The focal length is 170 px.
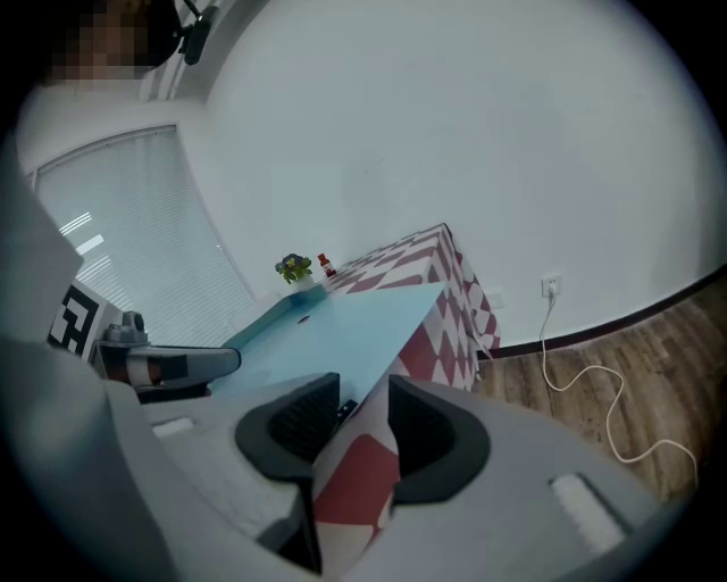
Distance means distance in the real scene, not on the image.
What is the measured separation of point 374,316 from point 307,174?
2.691ft

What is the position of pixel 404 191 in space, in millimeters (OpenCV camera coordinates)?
(145, -370, 572)

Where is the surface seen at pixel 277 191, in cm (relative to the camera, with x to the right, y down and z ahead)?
(-47.9, -54.9, 80.1)

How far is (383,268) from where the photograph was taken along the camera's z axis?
377mm

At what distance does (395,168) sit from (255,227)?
95.3cm

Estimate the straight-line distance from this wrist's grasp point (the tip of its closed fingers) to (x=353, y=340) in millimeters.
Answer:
45

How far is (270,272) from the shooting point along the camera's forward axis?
1028 millimetres

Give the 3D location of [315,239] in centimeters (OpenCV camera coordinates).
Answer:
(-26.6, -27.8, 86.7)

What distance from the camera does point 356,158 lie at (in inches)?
22.53

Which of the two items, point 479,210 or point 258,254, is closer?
point 479,210

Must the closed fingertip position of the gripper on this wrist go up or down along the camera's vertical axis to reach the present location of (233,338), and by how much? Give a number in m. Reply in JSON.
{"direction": "down", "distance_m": 0.070}

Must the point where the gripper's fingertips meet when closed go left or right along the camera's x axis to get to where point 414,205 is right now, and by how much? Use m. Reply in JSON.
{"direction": "right", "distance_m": 0.187}

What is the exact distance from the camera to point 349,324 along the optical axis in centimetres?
18.0

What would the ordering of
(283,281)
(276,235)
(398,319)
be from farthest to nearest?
(283,281) → (276,235) → (398,319)

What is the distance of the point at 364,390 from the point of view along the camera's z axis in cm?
11.2

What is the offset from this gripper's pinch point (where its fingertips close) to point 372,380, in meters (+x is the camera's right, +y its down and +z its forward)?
(0.012, 0.009, 0.006)

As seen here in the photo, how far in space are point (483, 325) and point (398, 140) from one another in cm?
76.3

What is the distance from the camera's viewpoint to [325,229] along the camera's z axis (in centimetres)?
80.6

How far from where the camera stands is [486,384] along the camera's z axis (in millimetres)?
687

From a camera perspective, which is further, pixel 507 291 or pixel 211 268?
pixel 211 268

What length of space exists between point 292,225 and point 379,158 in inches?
23.12

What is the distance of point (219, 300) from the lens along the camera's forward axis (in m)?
0.765

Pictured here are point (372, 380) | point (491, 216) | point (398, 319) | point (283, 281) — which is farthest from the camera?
point (283, 281)

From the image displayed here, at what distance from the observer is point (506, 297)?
59.0 cm

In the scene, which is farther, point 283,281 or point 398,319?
point 283,281

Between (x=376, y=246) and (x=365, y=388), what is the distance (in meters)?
0.683

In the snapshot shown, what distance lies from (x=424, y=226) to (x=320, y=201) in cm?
48.3
